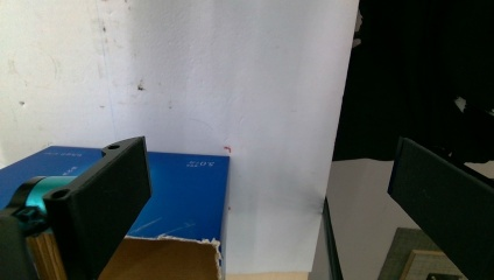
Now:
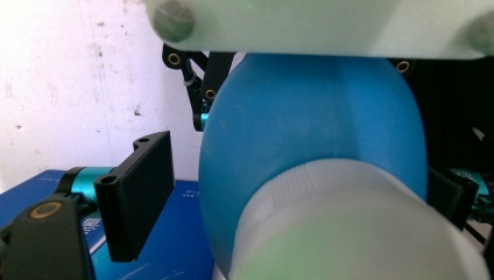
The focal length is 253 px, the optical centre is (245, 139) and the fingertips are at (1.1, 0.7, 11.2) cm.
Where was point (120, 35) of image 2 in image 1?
[124, 10]
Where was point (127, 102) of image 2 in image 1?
[131, 77]
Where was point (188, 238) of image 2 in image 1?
[196, 199]
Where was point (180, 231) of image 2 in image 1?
[188, 193]
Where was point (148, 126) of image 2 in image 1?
[151, 101]
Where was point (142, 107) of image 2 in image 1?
[145, 82]
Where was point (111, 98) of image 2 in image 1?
[114, 73]
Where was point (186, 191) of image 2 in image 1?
[190, 162]
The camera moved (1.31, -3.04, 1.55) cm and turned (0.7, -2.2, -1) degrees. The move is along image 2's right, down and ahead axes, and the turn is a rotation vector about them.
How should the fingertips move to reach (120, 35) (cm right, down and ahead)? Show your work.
Match in image 1: (124, 10)
Lens distortion: small
Corrected for the turn = (124, 10) rotated by (-0.7, 2.2, 1) degrees = (139, 14)
Disparity in y = 14 - 35 = -21 px
Pixels from centre = 14 - 139 = -125 px
Depth = (focal length · move down - pixels from centre · move ahead) / disparity = (253 · (-3.04) - (-125) · 1.55) / (-21) = (-769.12 - (-193.75)) / (-21) = -575.37 / (-21) = 27.4 cm
Right of the camera ≈ -13.7 cm
Down from the camera ≈ -11.3 cm
From the fingertips = (right, down, depth) - fingertips = (-13.7, -11.3, 27.4) - (1.1, 0.7, 11.2) = (-14.8, -12.0, 16.2) cm
Is that point where the fingertips would close? no
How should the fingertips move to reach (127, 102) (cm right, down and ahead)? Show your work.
Match in image 1: (131, 77)
Lens distortion: small
Corrected for the turn = (131, 77) rotated by (-0.7, 2.2, 1) degrees = (144, 79)
Disparity in y = 79 - 102 = -23 px
Pixels from centre = 79 - 139 = -60 px
Depth = (focal length · move down - pixels from centre · move ahead) / disparity = (253 · (-3.04) - (-60) · 1.55) / (-23) = (-769.12 - (-93)) / (-23) = -676.12 / (-23) = 29.4 cm
Right of the camera = (x - centre x) · depth / focal length = (127 - 245) · 29.4 / 253 = -13.7 cm
Down from the camera = (y - centre y) · depth / focal length = (102 - 139) · 29.4 / 253 = -4.3 cm
From the fingertips = (right, down, depth) - fingertips = (-13.7, -4.3, 29.4) - (1.1, 0.7, 11.2) = (-14.8, -5.0, 18.2) cm
Is that point where the fingertips would close? no
